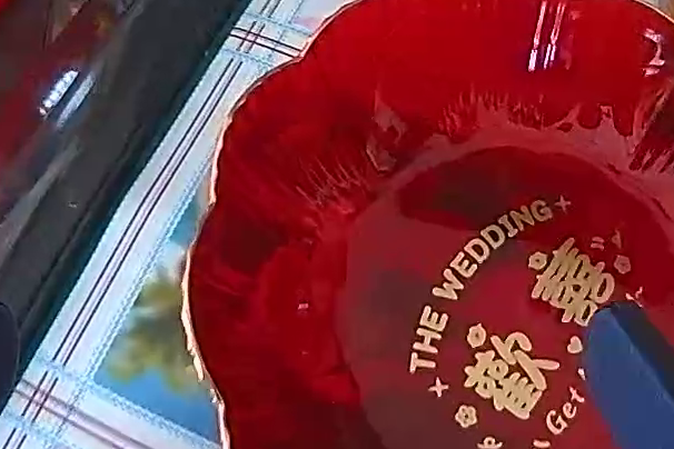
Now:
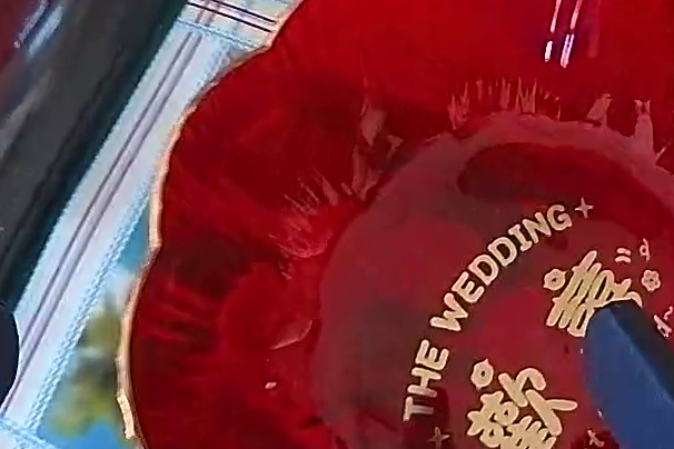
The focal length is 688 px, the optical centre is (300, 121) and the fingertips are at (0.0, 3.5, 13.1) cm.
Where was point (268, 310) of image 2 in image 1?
[297, 279]
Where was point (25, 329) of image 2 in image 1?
[86, 295]
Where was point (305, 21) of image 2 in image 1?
[331, 41]
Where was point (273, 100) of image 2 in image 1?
[303, 106]
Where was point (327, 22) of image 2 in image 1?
[348, 43]
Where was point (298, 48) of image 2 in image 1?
[325, 62]
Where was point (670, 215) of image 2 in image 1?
[640, 211]
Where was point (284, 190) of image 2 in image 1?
[312, 180]
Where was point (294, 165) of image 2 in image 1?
[319, 159]
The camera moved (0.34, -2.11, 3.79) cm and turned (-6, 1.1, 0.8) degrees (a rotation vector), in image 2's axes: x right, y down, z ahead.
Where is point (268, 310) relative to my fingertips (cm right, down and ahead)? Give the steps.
Same point in image 1: (297, 279)
Lens distortion: small
Without the rotation = (297, 279) rotated by (6, -1.1, -0.8) degrees = (286, 205)
Parallax in y = 205 - 310 = -105 px
Pixels from centre = 205 - 121 = 84 px
Depth = (focal length * move down - pixels from centre * move ahead) / parallax = (688 * (-2.11) - 84 * 3.79) / (-105) = (-1451.68 - 318.36) / (-105) = -1770.04 / (-105) = 16.9 cm
Right of the camera: about -0.8 cm
Down from the camera: about 4.8 cm
Offset = (right, down, depth) - fingertips = (-0.8, 4.8, 16.9) - (0.0, 3.5, 13.1) = (-0.8, 1.3, 3.8) cm
If I closed now, would that point be between the fingertips? no
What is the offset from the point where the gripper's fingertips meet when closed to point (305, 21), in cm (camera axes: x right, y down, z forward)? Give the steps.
Same point in image 1: (331, 41)
Lens distortion: small
Without the rotation = (331, 41) rotated by (6, -1.1, -0.8) degrees = (317, -33)
Parallax in y = -33 - 21 = -54 px
Pixels from centre = -33 - 121 = -154 px
Depth = (focal length * move down - pixels from centre * move ahead) / parallax = (688 * (-2.11) - (-154) * 3.79) / (-54) = (-1451.68 - (-583.66)) / (-54) = -868.02 / (-54) = 16.1 cm
Right of the camera = (x - centre x) * depth / focal length = (305 - 300) * 16.1 / 688 = 0.1 cm
Down from the camera = (y - centre y) * depth / focal length = (21 - 121) * 16.1 / 688 = -2.3 cm
Offset = (right, down, depth) - fingertips = (0.1, -2.3, 16.1) - (0.0, 3.5, 13.1) = (0.1, -5.8, 3.0) cm
If I closed now, would that point be between the fingertips? no
